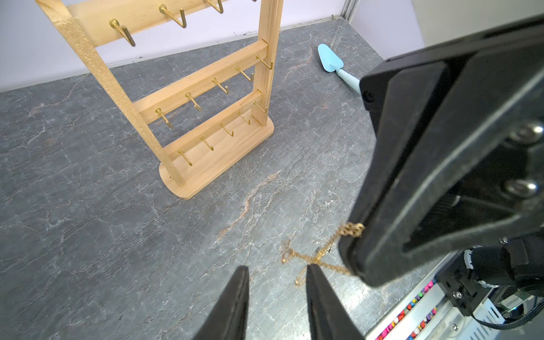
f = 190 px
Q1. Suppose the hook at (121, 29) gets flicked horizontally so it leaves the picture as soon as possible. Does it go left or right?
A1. left

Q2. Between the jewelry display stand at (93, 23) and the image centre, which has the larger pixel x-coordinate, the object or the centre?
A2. the centre

